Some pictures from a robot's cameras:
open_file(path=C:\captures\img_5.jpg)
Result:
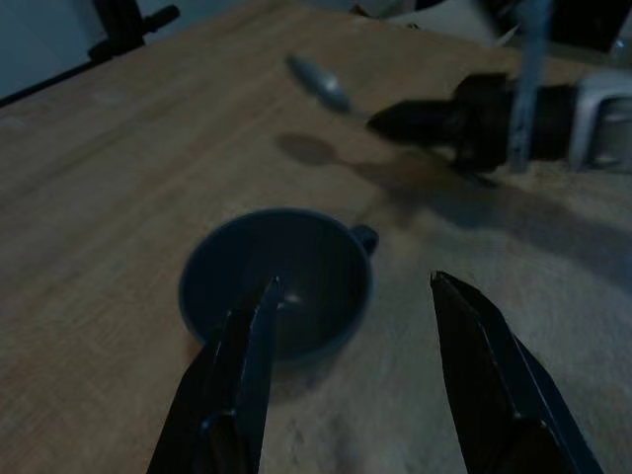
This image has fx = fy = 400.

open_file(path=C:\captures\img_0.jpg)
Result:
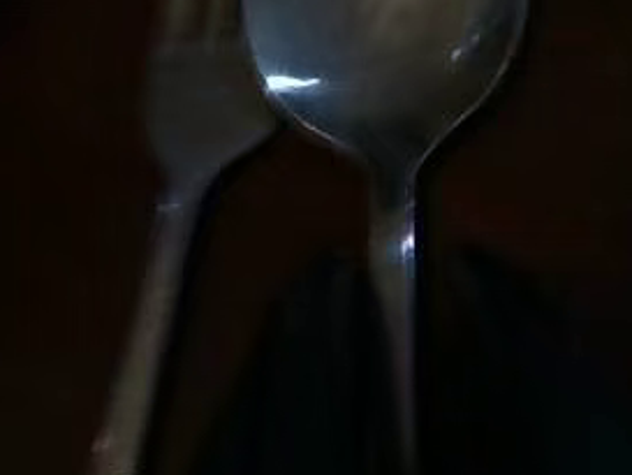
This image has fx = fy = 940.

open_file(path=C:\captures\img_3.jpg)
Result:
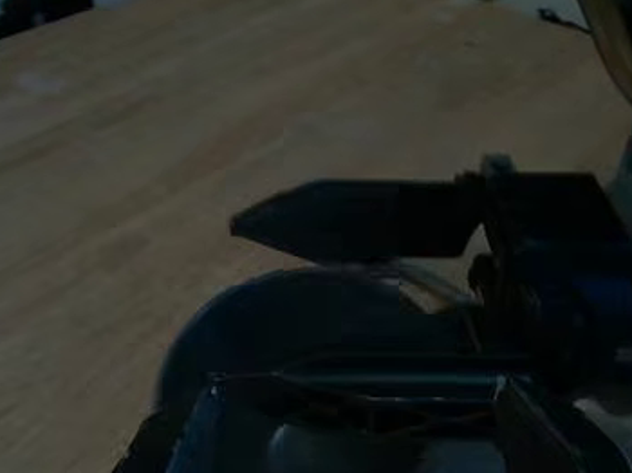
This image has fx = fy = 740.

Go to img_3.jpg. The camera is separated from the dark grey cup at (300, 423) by 17.1 centimeters.
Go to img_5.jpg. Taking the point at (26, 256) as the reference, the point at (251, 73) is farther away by 19.2 centimeters.
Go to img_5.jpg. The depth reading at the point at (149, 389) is 22.2 centimeters.
